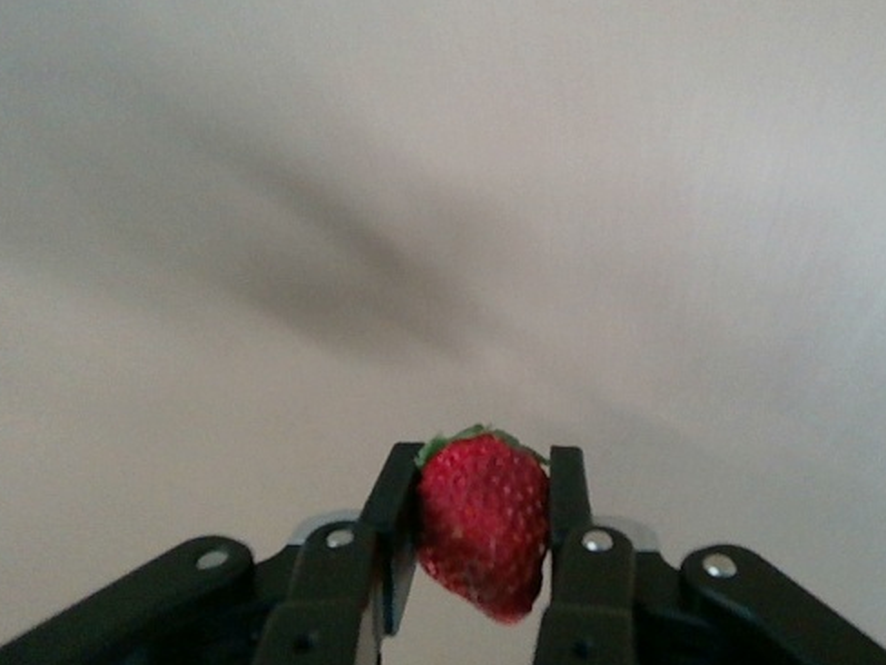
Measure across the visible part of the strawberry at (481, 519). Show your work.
Real size ≈ 3.5 cm
Opposite edges: (480, 609), (484, 425)
Size in pixels = √((484 - 480)² + (609 - 425)²) = 184 px
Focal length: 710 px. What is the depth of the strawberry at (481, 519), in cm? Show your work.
Distance from the camera = focal length × real size / size in pixels = 710 × 3.5 / 184 = 13.5 cm
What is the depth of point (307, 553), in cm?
11.4
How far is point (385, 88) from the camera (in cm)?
20.2
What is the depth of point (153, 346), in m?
0.222
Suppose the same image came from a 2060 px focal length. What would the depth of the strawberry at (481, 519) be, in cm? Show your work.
Distance from the camera = focal length × real size / size in pixels = 2060 × 3.5 / 184 = 39.2 cm
